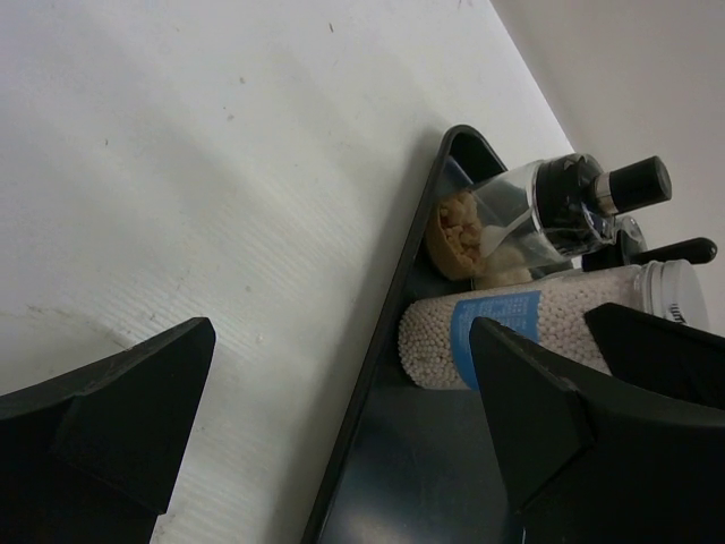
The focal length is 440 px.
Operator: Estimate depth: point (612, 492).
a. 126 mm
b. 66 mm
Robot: b
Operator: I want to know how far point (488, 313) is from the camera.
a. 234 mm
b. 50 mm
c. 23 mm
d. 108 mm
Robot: a
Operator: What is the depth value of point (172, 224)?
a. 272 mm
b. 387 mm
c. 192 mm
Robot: c
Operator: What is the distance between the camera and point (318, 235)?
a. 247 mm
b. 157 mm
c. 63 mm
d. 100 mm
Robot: a
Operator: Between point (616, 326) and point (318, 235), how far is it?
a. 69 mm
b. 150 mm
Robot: b
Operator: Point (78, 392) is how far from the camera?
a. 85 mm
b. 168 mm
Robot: a
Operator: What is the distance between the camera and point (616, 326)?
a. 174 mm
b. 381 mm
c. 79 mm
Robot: a
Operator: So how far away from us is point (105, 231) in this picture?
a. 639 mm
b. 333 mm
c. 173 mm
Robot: c
